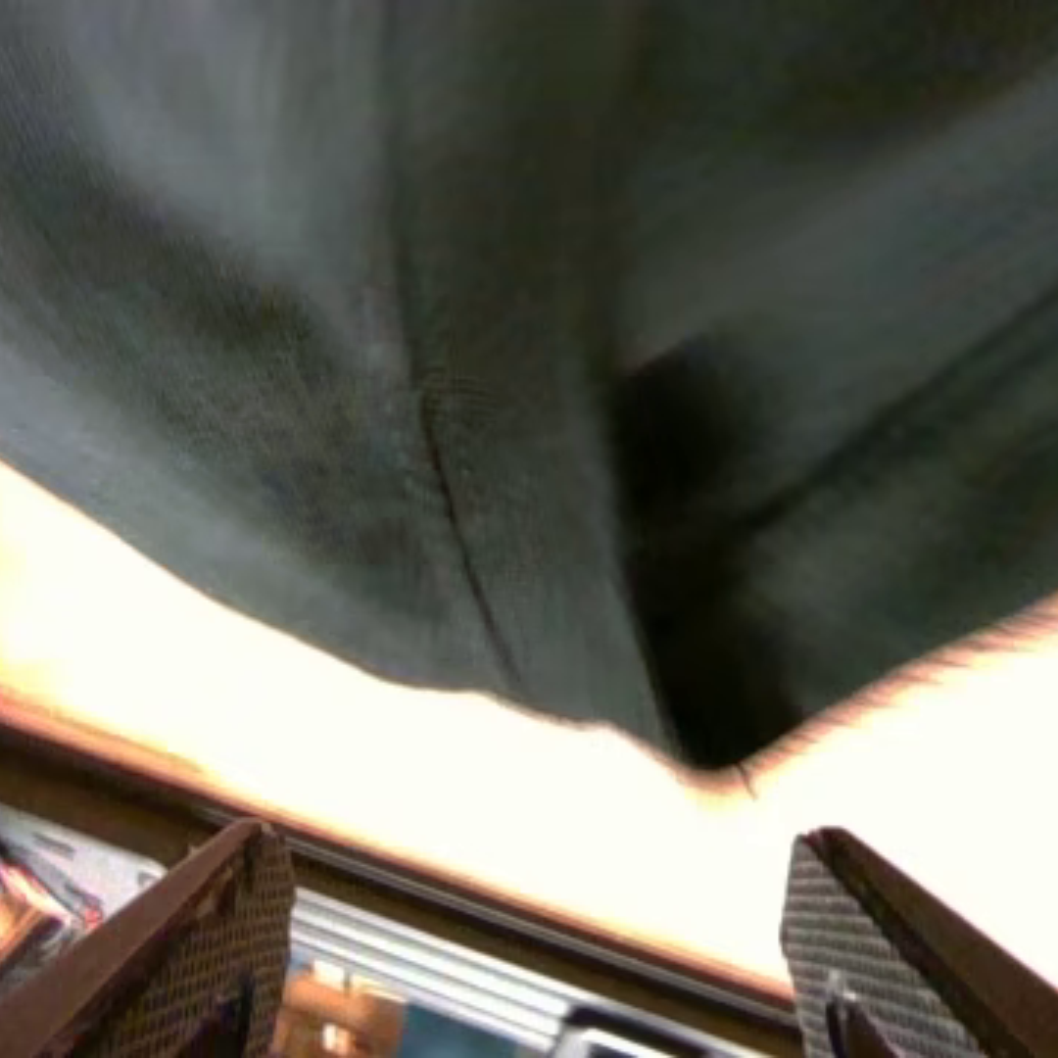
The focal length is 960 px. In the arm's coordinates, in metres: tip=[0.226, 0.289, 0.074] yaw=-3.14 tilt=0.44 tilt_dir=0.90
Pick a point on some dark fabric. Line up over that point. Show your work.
Dark fabric: pixel (624, 348)
Where the gripper would land: (682, 405)
Error right in the image ~ -0.010 m
Error up in the image ~ 0.009 m
Image right, in the arm's axes = (cos(yaw), sin(yaw)) = (cos(-3.14), sin(-3.14)) = (-1.000, -0.002)
Image up, in the arm's axes = (-sin(yaw), cos(yaw)) = (0.002, -1.000)
Move = error right * image right + error up * image up = -0.010 * (-1.000, -0.002) + 0.009 * (0.002, -1.000) = (0.010, -0.009) m
Target = tip + move = (0.226, 0.289) + (0.010, -0.009) = (0.236, 0.280) m
Length of the move = sqrt(0.010**2 + (-0.009)**2) = 0.013 m
Lined up before the move (within 0.02 m)? 0.013 < 0.02, so yes
